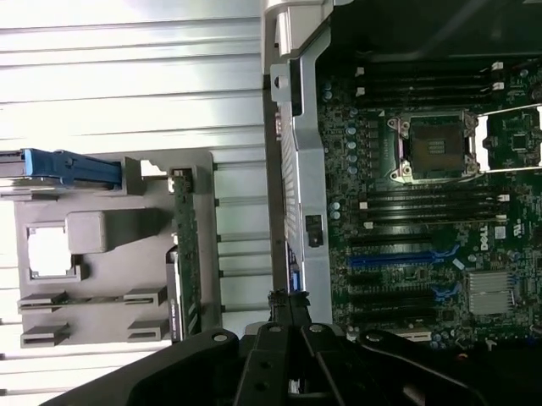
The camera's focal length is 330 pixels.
(1) Say the depth of the white label near <500, 230>. Measure in millimetres.
Solution: 356
(2) Is the processor chip near <437, 145>'s width under 130 millimeters? Return a boolean.
Solution: true
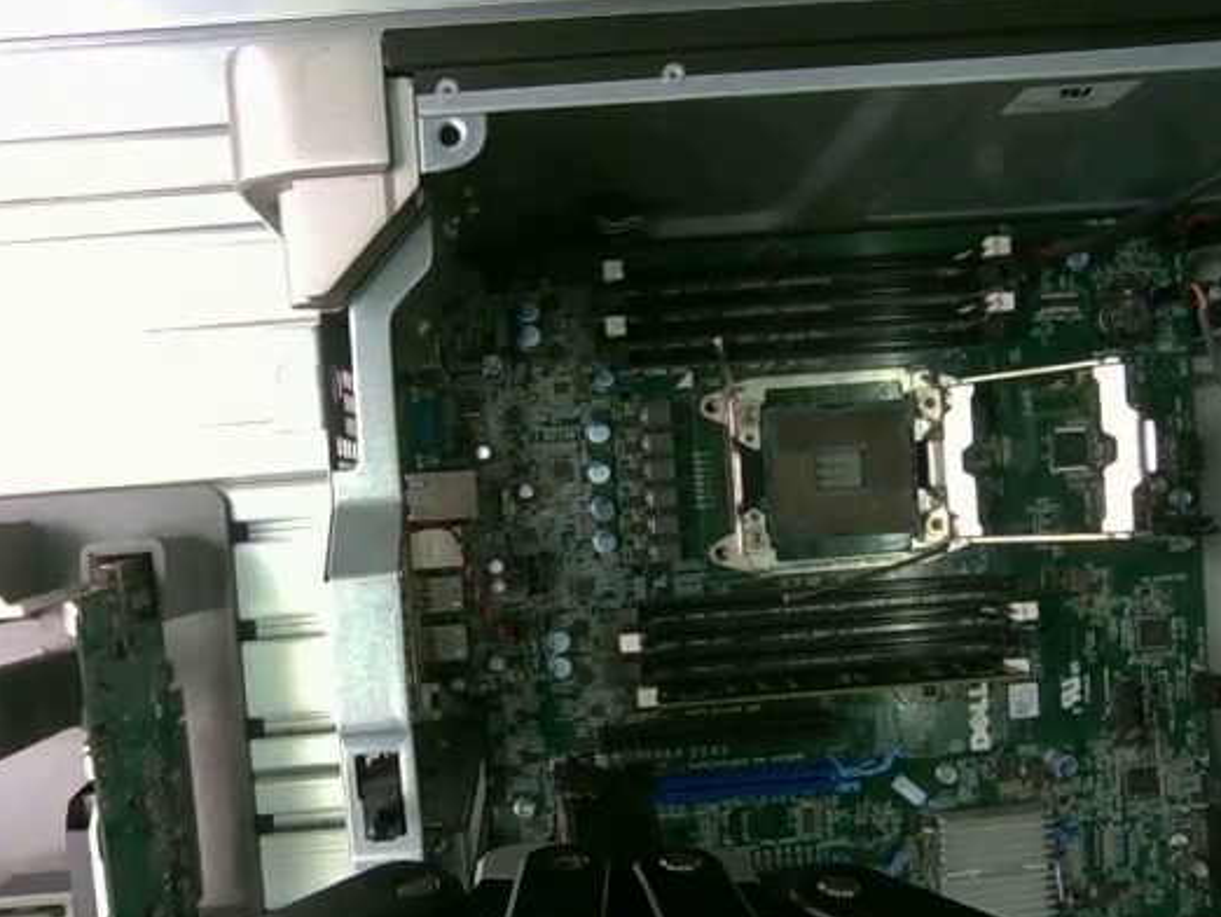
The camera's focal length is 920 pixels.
(3) Say the depth of the motherboard near <801, 527>. Measure in millimetres.
Solution: 351
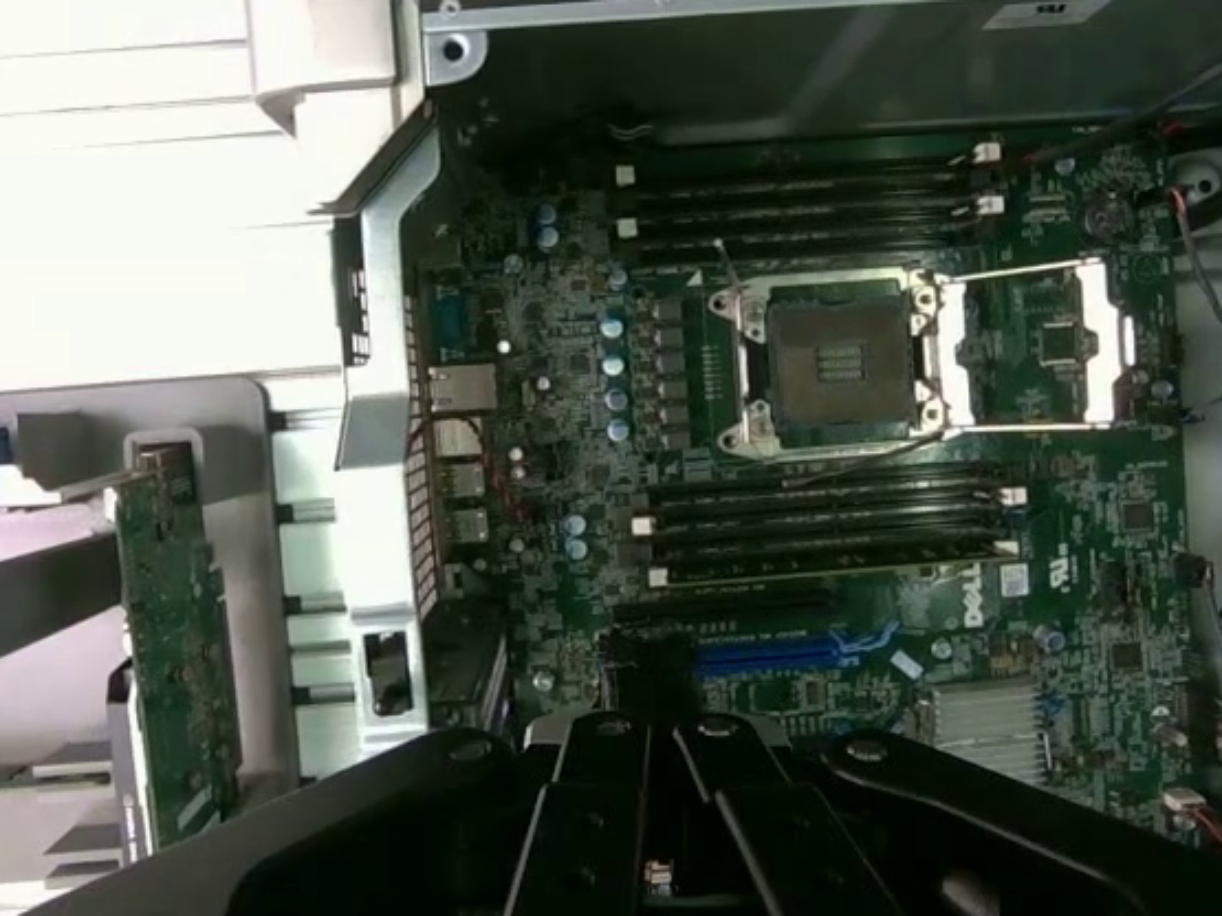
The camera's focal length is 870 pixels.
(4) Say the depth of the motherboard near <806, 423>. Measure in millimetres.
Solution: 351
